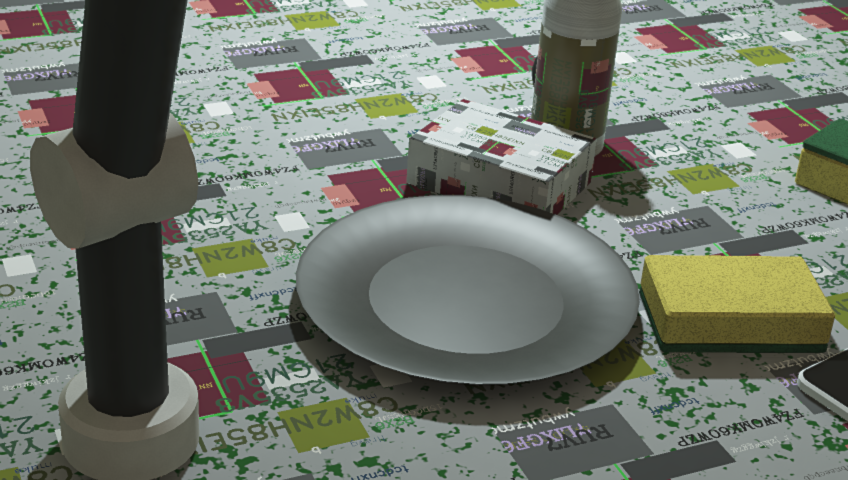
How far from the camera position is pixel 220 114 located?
109.7 cm

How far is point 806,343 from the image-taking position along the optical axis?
85.9 centimetres

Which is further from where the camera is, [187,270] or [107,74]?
[187,270]

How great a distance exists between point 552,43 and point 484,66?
18.2 cm

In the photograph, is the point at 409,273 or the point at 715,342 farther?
the point at 409,273

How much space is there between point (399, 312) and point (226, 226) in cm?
15.5

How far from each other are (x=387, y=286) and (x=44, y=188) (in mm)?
284

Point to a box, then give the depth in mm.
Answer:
(500,157), 980 mm

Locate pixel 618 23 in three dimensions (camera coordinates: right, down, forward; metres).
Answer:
(0.142, -0.158, 1.025)

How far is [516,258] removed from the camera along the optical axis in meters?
0.93

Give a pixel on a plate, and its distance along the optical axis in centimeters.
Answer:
[467,289], 89.5 centimeters

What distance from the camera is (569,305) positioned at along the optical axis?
2.899 feet

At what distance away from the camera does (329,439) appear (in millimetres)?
767

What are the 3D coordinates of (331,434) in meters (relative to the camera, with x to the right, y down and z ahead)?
(-0.051, 0.107, 0.770)

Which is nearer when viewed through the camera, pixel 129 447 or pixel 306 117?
pixel 129 447

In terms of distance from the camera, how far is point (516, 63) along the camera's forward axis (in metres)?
1.21

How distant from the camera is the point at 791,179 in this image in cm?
105.8

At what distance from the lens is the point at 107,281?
67.5cm

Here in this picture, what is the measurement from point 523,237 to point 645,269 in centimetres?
9.2
